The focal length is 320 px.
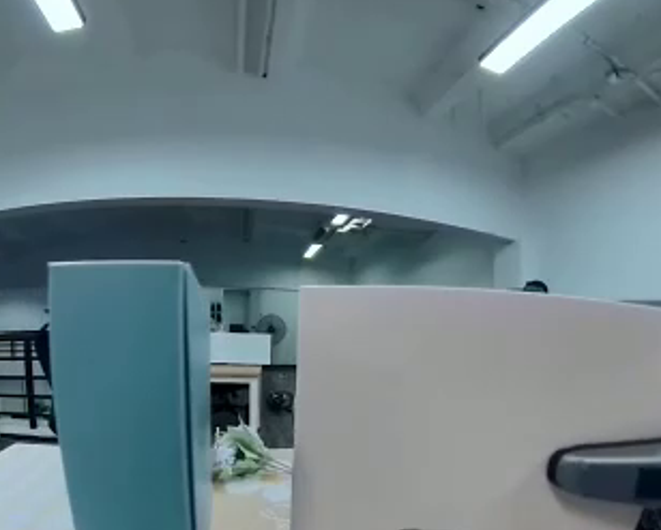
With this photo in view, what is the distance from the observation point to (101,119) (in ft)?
8.331

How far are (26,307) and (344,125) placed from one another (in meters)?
5.730

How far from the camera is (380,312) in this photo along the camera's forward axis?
184 millimetres

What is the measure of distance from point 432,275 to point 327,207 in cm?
272.5

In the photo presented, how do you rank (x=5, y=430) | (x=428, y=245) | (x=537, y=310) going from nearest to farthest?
(x=537, y=310), (x=5, y=430), (x=428, y=245)

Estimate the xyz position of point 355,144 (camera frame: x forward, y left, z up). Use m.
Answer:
(3.076, -0.232, 1.094)

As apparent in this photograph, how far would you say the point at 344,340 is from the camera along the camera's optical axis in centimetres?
18.4

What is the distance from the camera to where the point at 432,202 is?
3.172 meters

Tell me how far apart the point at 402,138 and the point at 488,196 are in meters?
1.026

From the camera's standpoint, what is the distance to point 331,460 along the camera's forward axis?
0.168 meters

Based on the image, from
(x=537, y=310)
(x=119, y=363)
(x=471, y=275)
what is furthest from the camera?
(x=471, y=275)

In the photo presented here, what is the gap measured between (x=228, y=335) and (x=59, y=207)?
6.454 ft

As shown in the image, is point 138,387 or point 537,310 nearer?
point 138,387

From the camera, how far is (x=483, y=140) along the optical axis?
11.415ft

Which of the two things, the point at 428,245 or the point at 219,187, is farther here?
the point at 428,245

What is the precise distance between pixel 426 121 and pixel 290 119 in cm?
132.3

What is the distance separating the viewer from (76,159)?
7.969 feet

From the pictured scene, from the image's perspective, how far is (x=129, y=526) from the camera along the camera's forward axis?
0.298ft

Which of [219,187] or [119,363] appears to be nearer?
[119,363]

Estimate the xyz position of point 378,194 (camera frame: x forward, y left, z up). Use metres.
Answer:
(3.047, -0.430, 0.638)

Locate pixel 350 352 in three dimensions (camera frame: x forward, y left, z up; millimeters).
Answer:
(182, -12, -49)

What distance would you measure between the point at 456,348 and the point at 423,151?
3389mm

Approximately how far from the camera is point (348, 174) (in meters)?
3.006
